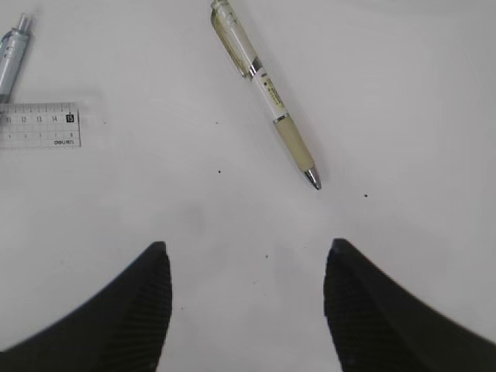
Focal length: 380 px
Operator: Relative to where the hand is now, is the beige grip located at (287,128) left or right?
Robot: right
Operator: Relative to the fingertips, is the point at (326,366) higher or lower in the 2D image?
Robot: lower
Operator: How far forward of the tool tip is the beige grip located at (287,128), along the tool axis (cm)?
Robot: 13.4cm
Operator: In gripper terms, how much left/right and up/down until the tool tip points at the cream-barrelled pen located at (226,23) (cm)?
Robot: left: 0.9cm, up: 5.9cm
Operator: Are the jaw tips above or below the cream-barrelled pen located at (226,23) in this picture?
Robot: below
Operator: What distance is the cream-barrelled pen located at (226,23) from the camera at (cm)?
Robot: 23.8cm
